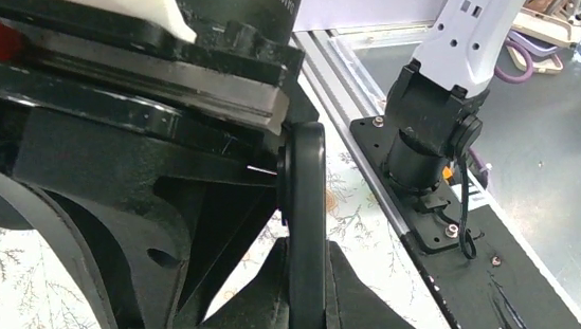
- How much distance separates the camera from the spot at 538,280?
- It's 44 centimetres away.
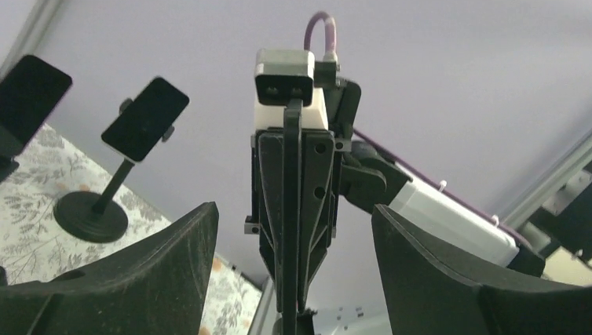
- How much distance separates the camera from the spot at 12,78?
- It's 49 centimetres away.
